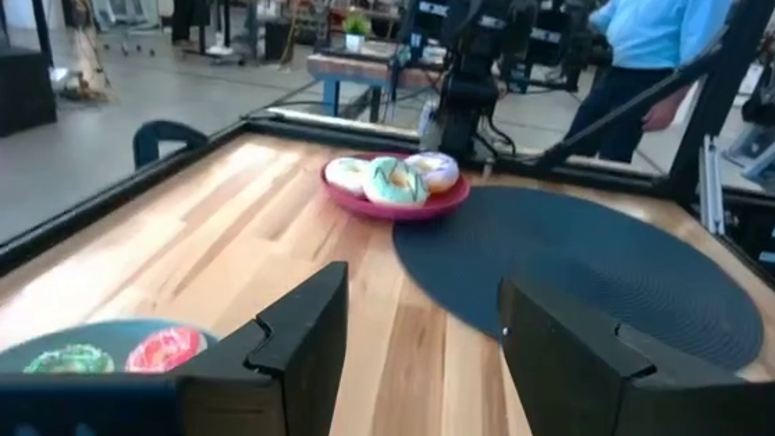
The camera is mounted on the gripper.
What's the remaining forward stroke to the red donut?
A: 141 millimeters B: 671 millimeters C: 65 millimeters D: 308 millimeters
Answer: A
In the eye-in-hand camera, how far vertically is the red donut from the gripper's approach line?
A: up 126 millimeters B: down 126 millimeters
Answer: B
Should you shift left or right to be lined up with the red donut?
A: left B: right
Answer: A
